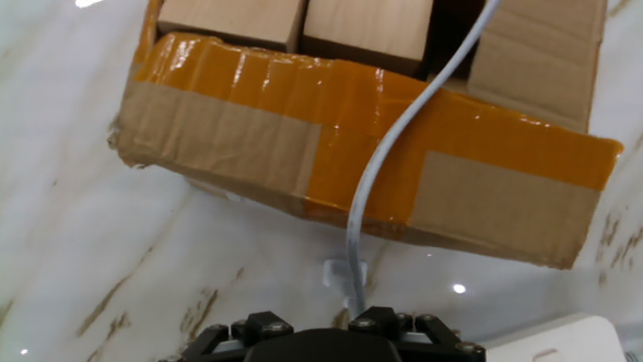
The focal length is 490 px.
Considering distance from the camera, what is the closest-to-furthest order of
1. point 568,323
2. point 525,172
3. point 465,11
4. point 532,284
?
point 525,172, point 465,11, point 568,323, point 532,284

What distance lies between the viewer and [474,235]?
20.7cm

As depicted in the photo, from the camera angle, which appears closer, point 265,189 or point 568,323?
point 265,189

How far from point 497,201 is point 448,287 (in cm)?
15.1

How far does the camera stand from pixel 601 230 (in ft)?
1.15

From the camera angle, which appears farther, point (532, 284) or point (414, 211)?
point (532, 284)

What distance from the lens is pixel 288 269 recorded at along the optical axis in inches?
13.34

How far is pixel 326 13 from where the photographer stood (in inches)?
9.56

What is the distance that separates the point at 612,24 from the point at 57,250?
1.439 ft

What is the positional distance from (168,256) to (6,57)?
0.19m

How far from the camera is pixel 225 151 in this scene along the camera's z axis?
210 mm

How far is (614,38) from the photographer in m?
0.38

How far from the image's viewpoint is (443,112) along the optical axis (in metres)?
0.20

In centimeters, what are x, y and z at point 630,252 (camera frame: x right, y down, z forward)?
(21.9, 5.0, 34.9)

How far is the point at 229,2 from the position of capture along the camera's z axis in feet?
0.75

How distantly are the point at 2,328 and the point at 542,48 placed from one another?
36.0cm

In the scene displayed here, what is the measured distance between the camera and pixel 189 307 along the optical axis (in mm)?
332

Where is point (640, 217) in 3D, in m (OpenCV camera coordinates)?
(0.229, 0.026, 0.354)

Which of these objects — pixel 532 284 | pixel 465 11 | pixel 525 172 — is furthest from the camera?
pixel 532 284

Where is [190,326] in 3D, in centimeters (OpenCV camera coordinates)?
(-8.7, 9.7, 33.0)

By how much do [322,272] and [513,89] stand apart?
18.3 cm

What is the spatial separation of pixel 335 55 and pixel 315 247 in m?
0.14

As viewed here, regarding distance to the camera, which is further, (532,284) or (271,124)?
(532,284)
